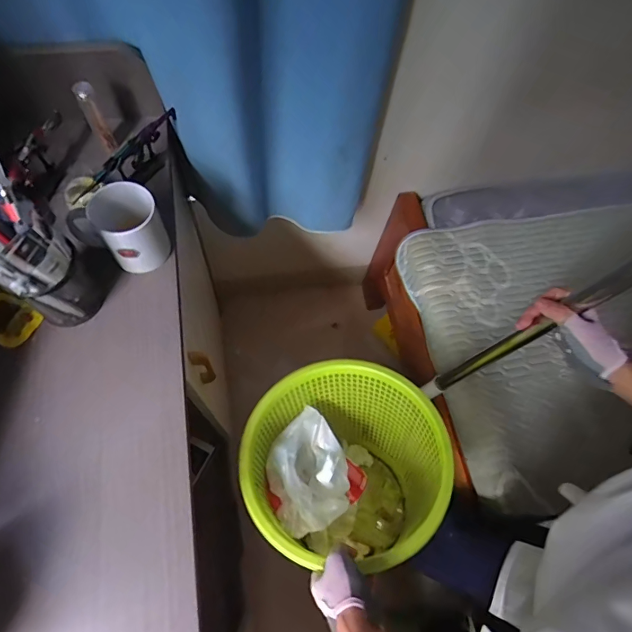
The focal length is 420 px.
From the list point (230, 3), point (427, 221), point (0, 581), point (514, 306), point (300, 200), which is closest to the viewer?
point (0, 581)

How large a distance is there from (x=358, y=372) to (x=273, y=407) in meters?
0.148

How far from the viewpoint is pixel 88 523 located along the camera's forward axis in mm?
478

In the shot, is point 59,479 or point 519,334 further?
point 519,334

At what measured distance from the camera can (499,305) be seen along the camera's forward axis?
986 millimetres

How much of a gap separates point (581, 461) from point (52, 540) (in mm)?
889

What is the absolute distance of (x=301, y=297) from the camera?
1501 millimetres

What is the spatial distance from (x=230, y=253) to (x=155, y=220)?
819 millimetres

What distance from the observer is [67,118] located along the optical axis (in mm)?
693

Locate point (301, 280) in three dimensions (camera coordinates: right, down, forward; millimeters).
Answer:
(-49, -123, 1453)

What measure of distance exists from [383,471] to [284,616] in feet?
2.179

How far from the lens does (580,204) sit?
1239 millimetres

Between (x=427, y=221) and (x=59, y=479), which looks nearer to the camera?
(x=59, y=479)

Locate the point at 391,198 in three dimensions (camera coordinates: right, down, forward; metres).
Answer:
(0.204, -0.318, 1.127)

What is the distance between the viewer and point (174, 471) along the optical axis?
0.499 metres

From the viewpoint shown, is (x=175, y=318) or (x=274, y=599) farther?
(x=274, y=599)

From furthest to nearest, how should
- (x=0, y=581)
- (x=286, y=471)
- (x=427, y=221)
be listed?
1. (x=427, y=221)
2. (x=286, y=471)
3. (x=0, y=581)

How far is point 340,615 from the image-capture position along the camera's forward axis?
424 millimetres

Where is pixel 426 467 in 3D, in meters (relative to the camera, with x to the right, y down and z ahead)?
(0.209, 0.287, 0.787)

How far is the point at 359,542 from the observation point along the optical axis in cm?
75.2

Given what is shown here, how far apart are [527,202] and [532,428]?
24.15 inches

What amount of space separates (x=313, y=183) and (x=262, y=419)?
48.3 centimetres

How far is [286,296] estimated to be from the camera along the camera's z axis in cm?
151.0
